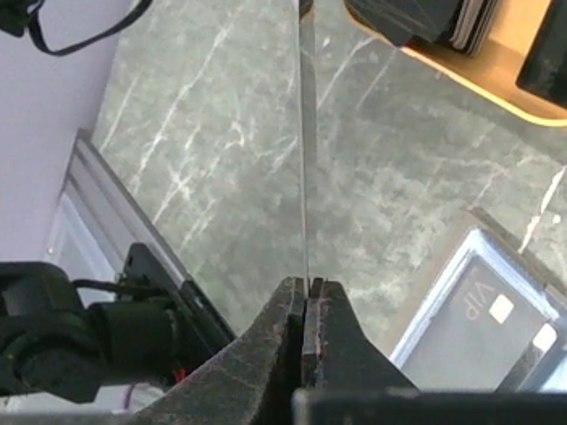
[request] Give me the direct distance from the spot at pixel (x=411, y=236) to the spot at pixel (x=75, y=202). (in millimetres) Tell me briefly.
[reply] ~475 mm
[request] Of the two, the spot at pixel (x=338, y=202) and the spot at pixel (x=554, y=28), which is closest to the camera? Answer in a sentence.
[reply] The nearer one is the spot at pixel (x=554, y=28).
[request] Depth of the spot at pixel (x=411, y=236) from the viewer, in millimetres? Tell me briefly.
[reply] Looks like 374 mm.
